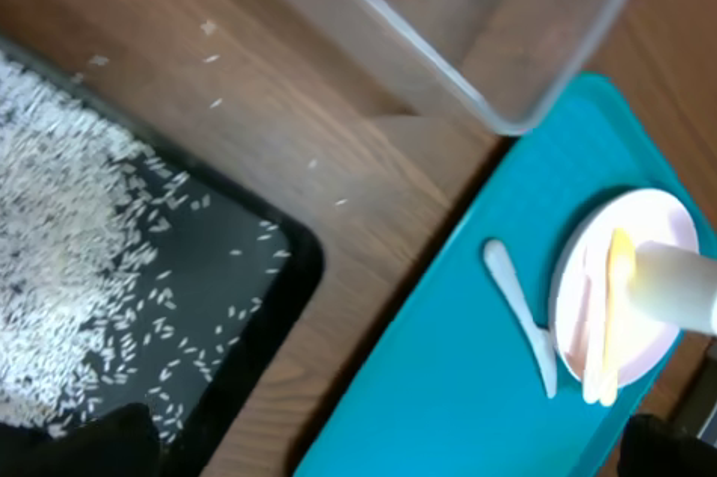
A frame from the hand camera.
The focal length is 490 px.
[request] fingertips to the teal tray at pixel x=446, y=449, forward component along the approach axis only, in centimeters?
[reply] around 22.5 cm
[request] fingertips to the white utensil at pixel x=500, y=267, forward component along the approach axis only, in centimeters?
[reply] around 26.6 cm
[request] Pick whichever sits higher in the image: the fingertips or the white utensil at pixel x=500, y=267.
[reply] the white utensil at pixel x=500, y=267
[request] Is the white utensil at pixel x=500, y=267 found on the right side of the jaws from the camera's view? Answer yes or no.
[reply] yes
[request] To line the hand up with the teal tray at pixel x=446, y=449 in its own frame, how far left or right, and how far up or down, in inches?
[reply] 1.9 in right and 9.9 in down
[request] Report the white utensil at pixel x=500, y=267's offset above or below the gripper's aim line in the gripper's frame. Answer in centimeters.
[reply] 10.3 cm down
